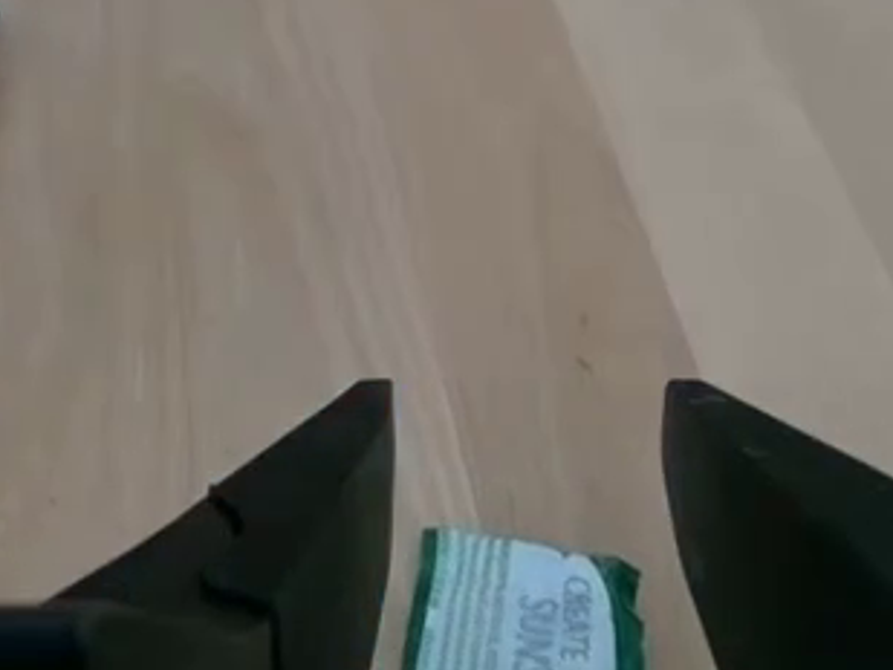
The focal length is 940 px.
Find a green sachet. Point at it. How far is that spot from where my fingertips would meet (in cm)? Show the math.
Where the fingertips would meet: pixel (526, 422), depth: about 10.9 cm
Green sachet: pixel (515, 642), depth: about 14.5 cm
Forward = object depth - fingertip depth = 14.5 - 10.9 = 3.6 cm
Right of the fingertips: about 0.2 cm
Down from the fingertips: about 4.1 cm
Total distance = sqrt(forward^2 + right^2 + down^2) = sqrt(3.6^2 + 0.2^2 + 4.1^2) = 5.5 cm
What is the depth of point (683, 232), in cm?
19.3
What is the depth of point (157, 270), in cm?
18.1
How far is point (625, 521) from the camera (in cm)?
16.0
